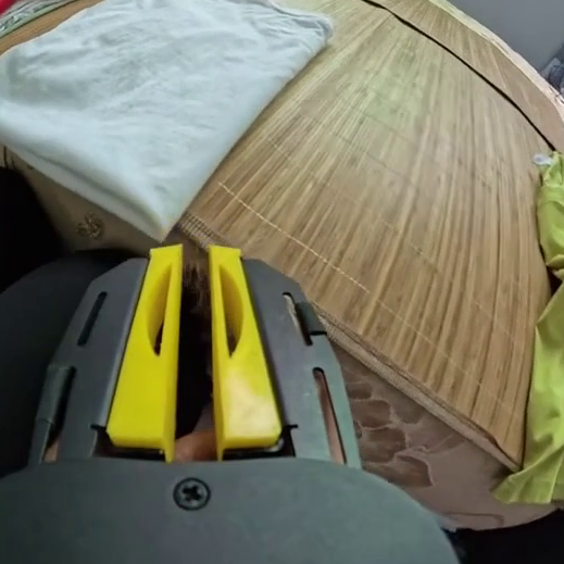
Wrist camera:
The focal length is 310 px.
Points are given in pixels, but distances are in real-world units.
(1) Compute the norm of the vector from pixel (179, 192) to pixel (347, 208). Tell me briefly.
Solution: Estimated: 169 mm.
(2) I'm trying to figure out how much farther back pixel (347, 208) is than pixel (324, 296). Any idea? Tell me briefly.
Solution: Estimated 45 mm.
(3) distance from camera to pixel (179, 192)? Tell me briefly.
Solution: 228 mm or so.
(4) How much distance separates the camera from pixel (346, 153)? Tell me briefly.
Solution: 341 mm from the camera.
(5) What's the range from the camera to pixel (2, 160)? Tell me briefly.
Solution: Close to 259 mm.
